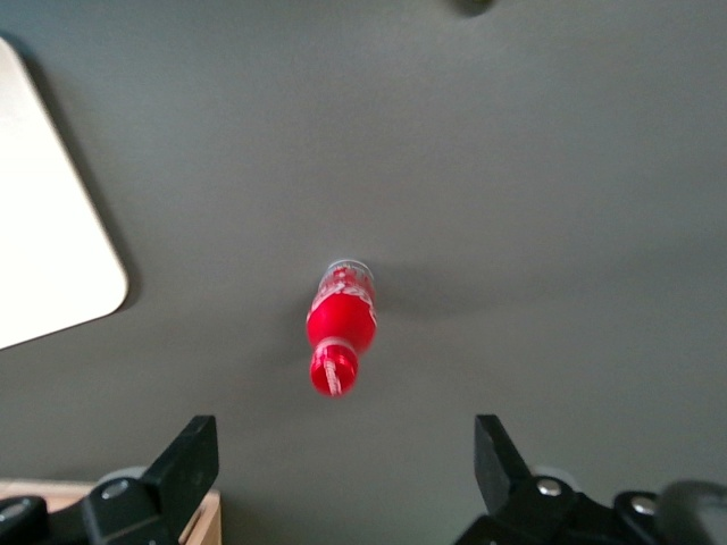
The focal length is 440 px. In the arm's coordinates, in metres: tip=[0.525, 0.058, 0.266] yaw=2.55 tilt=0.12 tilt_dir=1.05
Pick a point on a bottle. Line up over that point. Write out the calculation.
Bottle: at (342, 317)
Where the gripper would land: (354, 289)
Error right in the image ≈ -0.007 m
Error up in the image ≈ -0.007 m
Image right, in the arm's axes = (cos(yaw), sin(yaw)) = (cos(2.55), sin(2.55)) = (-0.830, 0.558)
Image up, in the arm's axes = (-sin(yaw), cos(yaw)) = (-0.558, -0.830)
Move = error right × image right + error up × image up = -0.007 × (-0.830, 0.558) + (-0.007) × (-0.558, -0.830) = (0.010, 0.002) m
Target = tip + move = (0.525, 0.058) + (0.010, 0.002) = (0.535, 0.060) m
Distance to move = √(0.010² + 0.002²) = 0.010 m
Already lined up (within 0.02 m)? 0.010 < 0.02, so yes
